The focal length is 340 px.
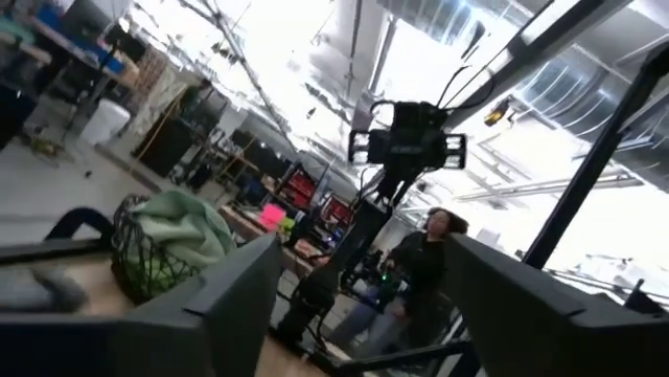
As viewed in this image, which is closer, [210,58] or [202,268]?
[202,268]

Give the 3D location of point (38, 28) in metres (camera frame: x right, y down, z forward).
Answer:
(-2.774, -1.509, 3.119)

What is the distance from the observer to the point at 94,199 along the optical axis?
315.8cm

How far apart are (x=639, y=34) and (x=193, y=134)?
524.5 cm

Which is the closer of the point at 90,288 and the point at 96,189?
the point at 90,288

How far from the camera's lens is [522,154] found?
3889 millimetres

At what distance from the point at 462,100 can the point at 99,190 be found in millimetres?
3555

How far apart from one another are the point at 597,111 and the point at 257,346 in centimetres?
284.6

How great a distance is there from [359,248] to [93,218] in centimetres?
54.1

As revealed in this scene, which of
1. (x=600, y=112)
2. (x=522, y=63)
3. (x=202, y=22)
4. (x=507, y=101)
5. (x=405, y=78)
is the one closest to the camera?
(x=522, y=63)

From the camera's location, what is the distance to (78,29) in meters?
3.529

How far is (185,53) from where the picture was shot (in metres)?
5.239

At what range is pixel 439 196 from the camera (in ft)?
16.698

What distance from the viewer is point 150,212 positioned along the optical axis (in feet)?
1.924

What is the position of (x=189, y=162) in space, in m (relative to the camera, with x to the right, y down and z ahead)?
(-2.332, -0.452, 5.361)

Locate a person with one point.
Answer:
(428, 261)

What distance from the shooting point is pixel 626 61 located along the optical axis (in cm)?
199.2

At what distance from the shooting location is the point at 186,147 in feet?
17.457
